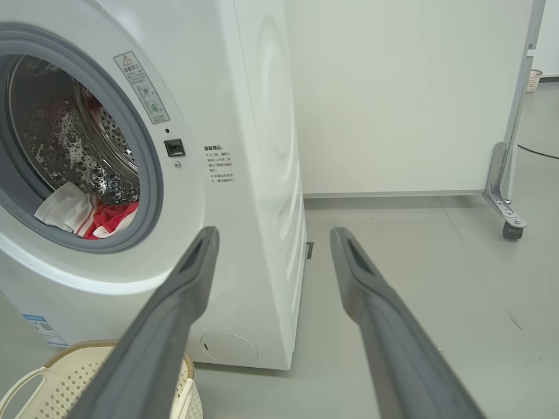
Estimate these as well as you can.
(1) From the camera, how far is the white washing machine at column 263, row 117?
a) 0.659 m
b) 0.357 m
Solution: b)
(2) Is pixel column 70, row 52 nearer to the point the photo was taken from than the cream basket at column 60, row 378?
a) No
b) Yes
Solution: b)
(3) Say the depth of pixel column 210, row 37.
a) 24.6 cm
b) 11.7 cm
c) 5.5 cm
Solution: a)
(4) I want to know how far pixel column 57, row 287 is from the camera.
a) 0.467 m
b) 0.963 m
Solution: a)
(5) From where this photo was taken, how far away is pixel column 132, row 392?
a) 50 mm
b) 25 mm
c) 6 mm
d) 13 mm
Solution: a)
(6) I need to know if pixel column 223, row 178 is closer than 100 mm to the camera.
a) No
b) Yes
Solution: a)
